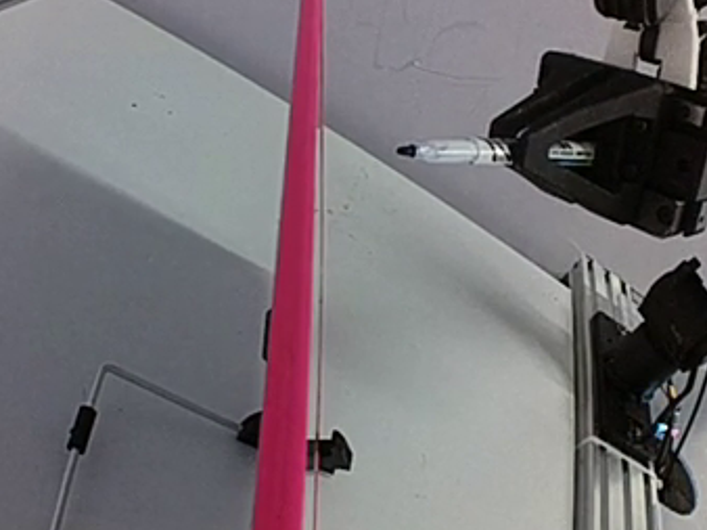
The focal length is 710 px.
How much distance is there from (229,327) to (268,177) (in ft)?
0.678

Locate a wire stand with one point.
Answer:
(65, 495)

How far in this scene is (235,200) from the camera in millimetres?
617

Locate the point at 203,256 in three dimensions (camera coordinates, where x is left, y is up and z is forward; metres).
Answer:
(0.116, 0.007, 0.544)

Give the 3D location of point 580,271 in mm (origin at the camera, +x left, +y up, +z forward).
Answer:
(-276, -7, 838)

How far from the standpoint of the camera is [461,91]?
80.2 centimetres

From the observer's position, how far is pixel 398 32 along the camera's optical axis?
78.2cm

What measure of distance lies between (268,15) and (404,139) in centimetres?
21.9

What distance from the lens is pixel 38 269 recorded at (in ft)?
1.477

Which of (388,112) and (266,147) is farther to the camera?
(388,112)

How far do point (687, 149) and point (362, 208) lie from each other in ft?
1.453

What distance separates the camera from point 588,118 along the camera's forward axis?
0.278 metres

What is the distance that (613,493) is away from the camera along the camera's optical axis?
22.94 inches

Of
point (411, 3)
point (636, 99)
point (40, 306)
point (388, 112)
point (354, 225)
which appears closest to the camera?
point (636, 99)

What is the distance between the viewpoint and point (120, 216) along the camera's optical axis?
52.6cm

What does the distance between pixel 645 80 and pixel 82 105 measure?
49.4cm

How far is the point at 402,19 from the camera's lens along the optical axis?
0.773m

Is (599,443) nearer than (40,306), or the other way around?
(40,306)
